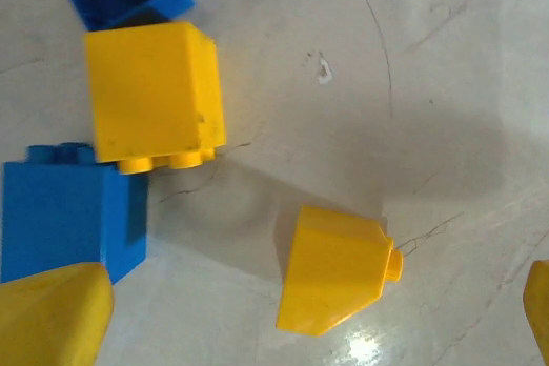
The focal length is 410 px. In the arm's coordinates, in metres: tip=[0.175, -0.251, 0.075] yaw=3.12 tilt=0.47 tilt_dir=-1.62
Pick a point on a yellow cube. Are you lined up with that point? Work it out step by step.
Yellow cube: pixel (154, 94)
Spot straight below the gripper: (315, 251)
Gap right in the image ≈ -0.047 m
Gap up in the image ≈ 0.046 m
Image right, in the arm's axes = (cos(yaw), sin(yaw)) = (cos(3.12), sin(3.12)) = (-1.000, 0.022)
Image up, in the arm's axes = (-sin(yaw), cos(yaw)) = (-0.022, -1.000)
Move = gap right * image right + gap up * image up = -0.047 * (-1.000, 0.022) + 0.046 * (-0.022, -1.000) = (0.046, -0.047) m
Target = tip + move = (0.175, -0.251) + (0.046, -0.047) = (0.221, -0.298) m
Distance to move = sqrt(0.046^2 + (-0.047)^2) = 0.066 m
Lined up (within 0.02 m)? 0.066 >= 0.02, so no
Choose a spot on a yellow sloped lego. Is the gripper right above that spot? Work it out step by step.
Yellow sloped lego: pixel (333, 269)
Spot straight below the gripper: (315, 251)
Gap right in the image ≈ 0.005 m
Gap up in the image ≈ -0.006 m
Image right, in the arm's axes = (cos(yaw), sin(yaw)) = (cos(3.12), sin(3.12)) = (-1.000, 0.022)
Image up, in the arm's axes = (-sin(yaw), cos(yaw)) = (-0.022, -1.000)
Move = gap right * image right + gap up * image up = 0.005 * (-1.000, 0.022) + (-0.006) * (-0.022, -1.000) = (-0.005, 0.006) m
Target = tip + move = (0.175, -0.251) + (-0.005, 0.006) = (0.170, -0.245) m
Distance to move = sqrt((-0.005)^2 + 0.006^2) = 0.008 m
Lined up (within 0.02 m)? 0.008 < 0.02, so yes
